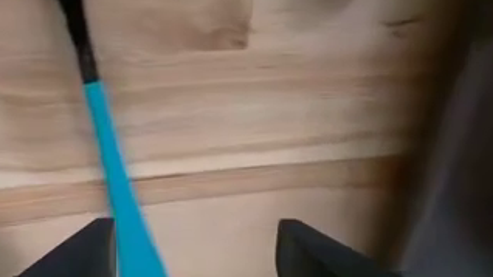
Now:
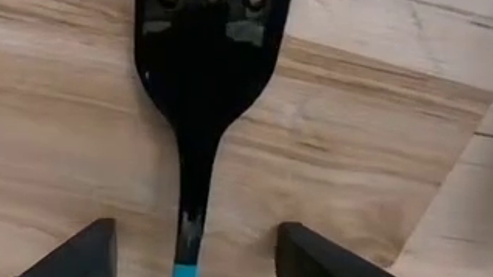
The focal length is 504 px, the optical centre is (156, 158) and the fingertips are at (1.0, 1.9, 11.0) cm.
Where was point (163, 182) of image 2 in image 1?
[53, 28]
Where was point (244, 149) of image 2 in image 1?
out of view
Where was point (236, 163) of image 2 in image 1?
out of view
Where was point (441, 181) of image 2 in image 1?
out of view
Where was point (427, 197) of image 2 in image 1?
out of view
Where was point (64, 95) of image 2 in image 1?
out of view
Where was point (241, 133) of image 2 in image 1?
out of view
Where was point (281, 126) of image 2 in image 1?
out of view
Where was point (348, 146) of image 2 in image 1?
out of view
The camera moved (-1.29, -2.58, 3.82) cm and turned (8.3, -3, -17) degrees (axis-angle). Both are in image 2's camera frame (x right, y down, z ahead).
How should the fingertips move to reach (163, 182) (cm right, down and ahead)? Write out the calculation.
Same point in image 1: (53, 28)
Lens distortion: small
Without the rotation = (53, 28) rotated by (-8.3, 3, 17) degrees = (113, 84)
Disparity in y = 84 − 182 = -98 px
Pixels from centre = 84 − 158 = -74 px
Depth = (focal length × move down − pixels from centre × move ahead) / disparity = (504 × (-2.58) − (-74) × 3.82) / (-98) = (-1300.32 − (-282.68)) / (-98) = -1017.64 / (-98) = 10.4 cm
Right of the camera = (x − centre x) × depth / focal length = (163 − 156) × 10.4 / 504 = 0.1 cm
Down from the camera = (y − centre y) × depth / focal length = (182 − 158) × 10.4 / 504 = 0.5 cm
Offset = (right, down, depth) − fingertips = (0.1, 0.5, 10.4) − (1.0, 1.9, 11.0) = (-0.9, -1.4, -0.6) cm
Between the fingers? maybe
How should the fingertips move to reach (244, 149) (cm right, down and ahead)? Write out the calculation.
Same point in image 1: out of view, so can't triangulate
Estimated depth ≈ 9.9 cm
Right of the camera = (x − centre x) × depth / focal length = (244 − 156) × 9.9 / 504 = 1.7 cm
Down from the camera = (y − centre y) × depth / focal length = (149 − 158) × 9.9 / 504 = -0.2 cm
Offset = (right, down, depth) − fingertips = (1.7, -0.2, 9.9) − (1.0, 1.9, 11.0) = (0.7, -2.1, -1.1) cm
Between the fingers? no
